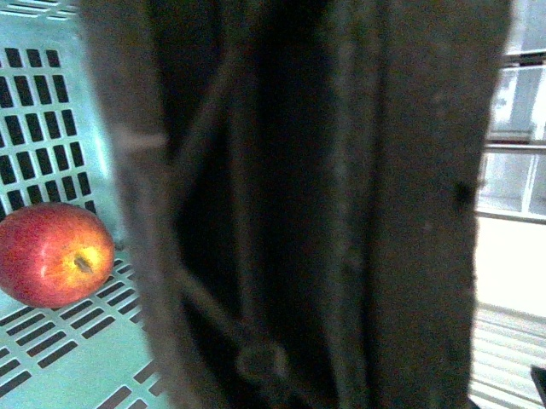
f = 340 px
Find an apple. Give the pixel, then the depth in cm. Answer: (52,253), 22.5cm
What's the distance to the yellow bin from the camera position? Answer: I'd need a view that shows the yellow bin, and this one doesn't.
